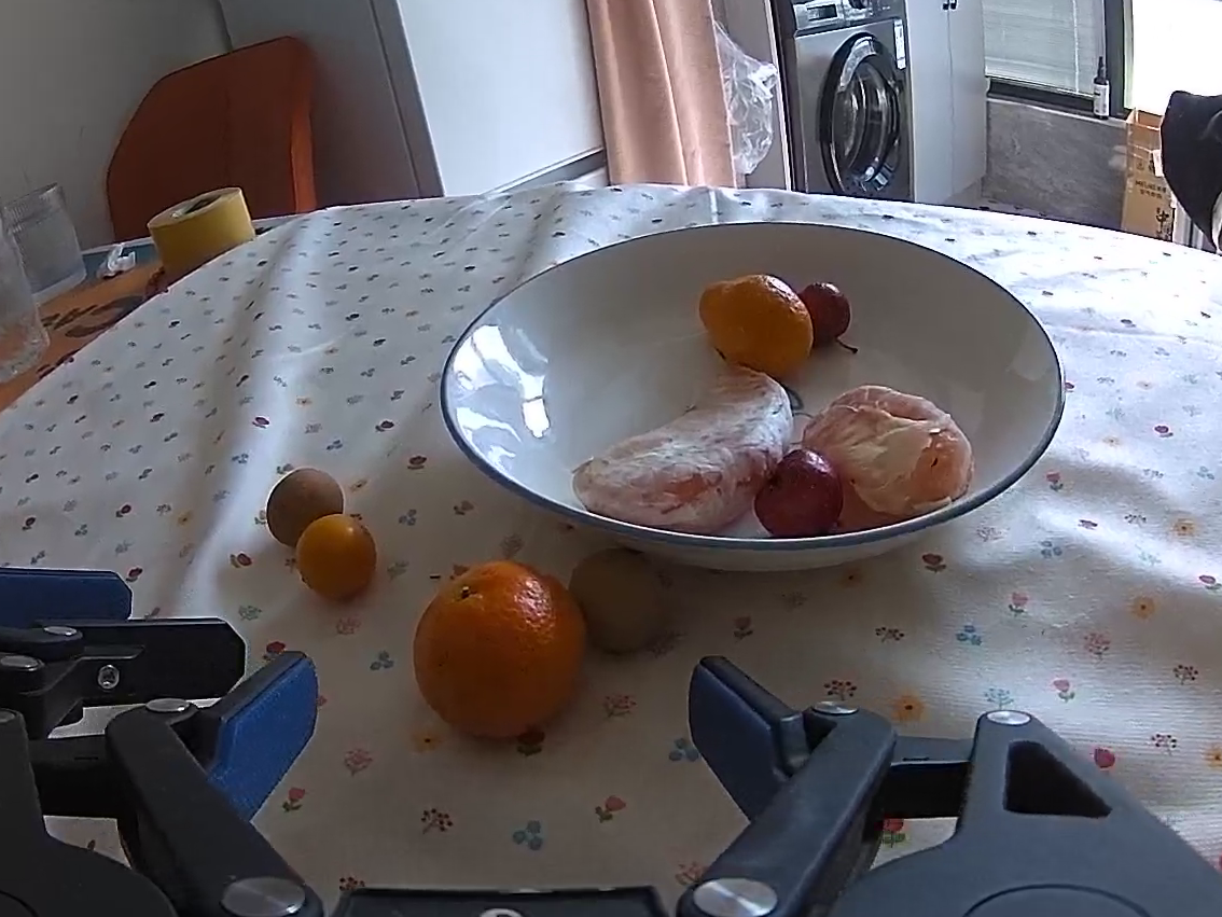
the large orange near [498, 644] width (real) (m)	0.038
the yellow tape roll depth (from camera) (m)	0.555
the white bowl near [594, 352] / the yellow tape roll near [205, 226] distance (m)	0.381
lens-to-large orange near [498, 644] distance (m)	0.176
